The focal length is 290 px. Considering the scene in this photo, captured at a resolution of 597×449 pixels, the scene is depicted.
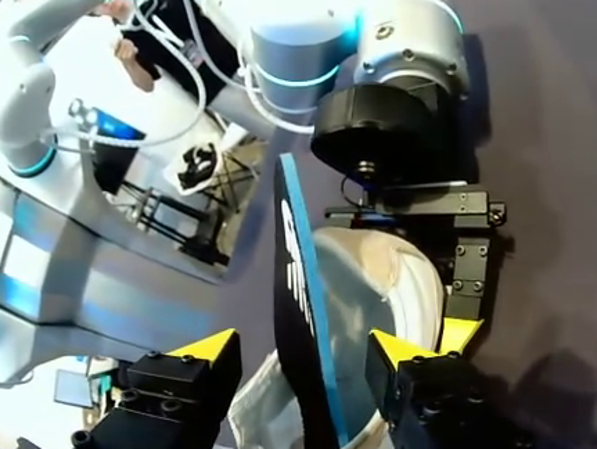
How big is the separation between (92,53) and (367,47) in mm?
3066

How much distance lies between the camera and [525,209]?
0.548ft

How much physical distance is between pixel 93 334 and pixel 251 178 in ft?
6.522

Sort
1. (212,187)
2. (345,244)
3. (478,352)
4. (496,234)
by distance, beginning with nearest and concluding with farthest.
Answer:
(345,244)
(478,352)
(496,234)
(212,187)

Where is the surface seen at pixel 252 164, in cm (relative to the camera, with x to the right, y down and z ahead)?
(-38.6, -50.8, 240.9)

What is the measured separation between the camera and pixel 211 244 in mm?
2440

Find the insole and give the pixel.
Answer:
(299, 287)

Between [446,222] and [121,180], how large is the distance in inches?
105.04

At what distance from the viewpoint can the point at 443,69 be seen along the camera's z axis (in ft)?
0.552

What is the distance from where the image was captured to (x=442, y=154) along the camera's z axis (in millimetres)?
147

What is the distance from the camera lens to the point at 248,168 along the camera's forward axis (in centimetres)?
243.3

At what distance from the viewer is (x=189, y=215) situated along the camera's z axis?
8.596 feet

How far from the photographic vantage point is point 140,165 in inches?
97.04

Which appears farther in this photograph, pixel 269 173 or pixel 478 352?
pixel 269 173

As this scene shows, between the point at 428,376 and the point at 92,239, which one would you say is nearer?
the point at 428,376

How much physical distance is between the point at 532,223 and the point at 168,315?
0.717m

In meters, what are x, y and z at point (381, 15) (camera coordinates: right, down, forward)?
(0.066, -0.168, 0.184)

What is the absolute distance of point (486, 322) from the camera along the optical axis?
161 millimetres
